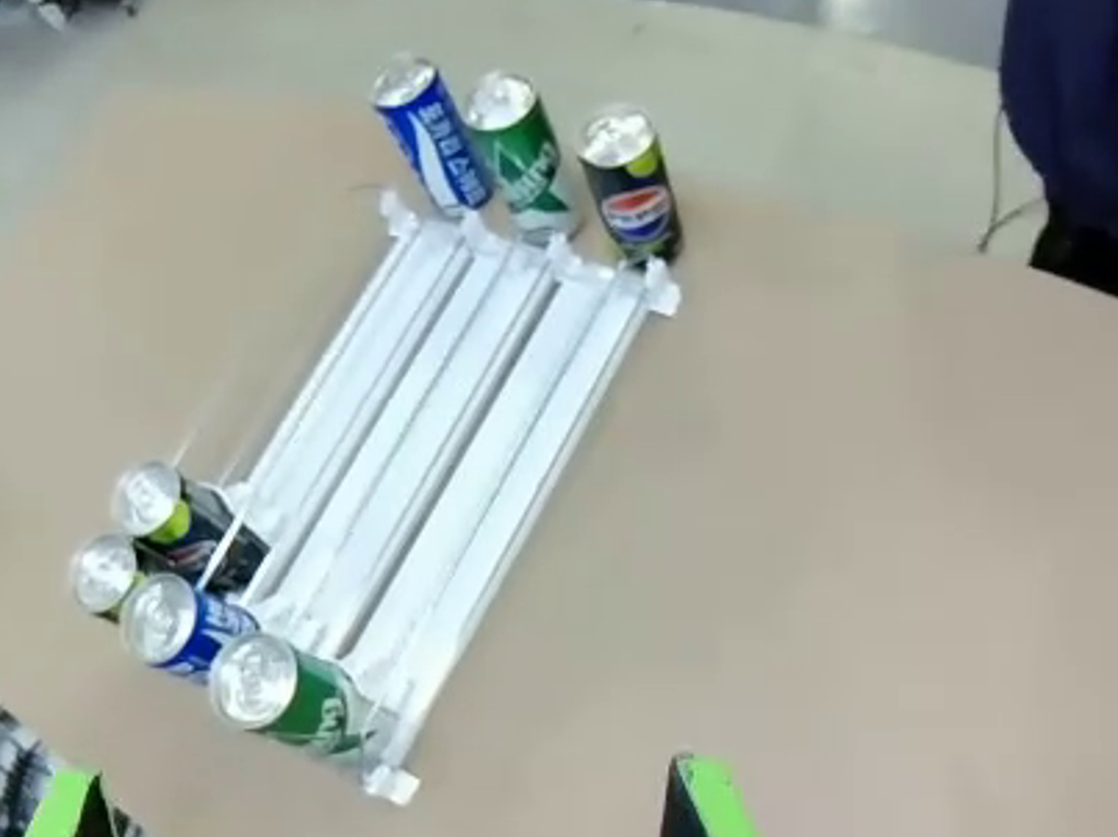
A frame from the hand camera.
From the image, the width of the green can at column 517, row 145 is estimated at 46 millimeters.
The photo places the green can at column 517, row 145 at a depth of 629 millimeters.
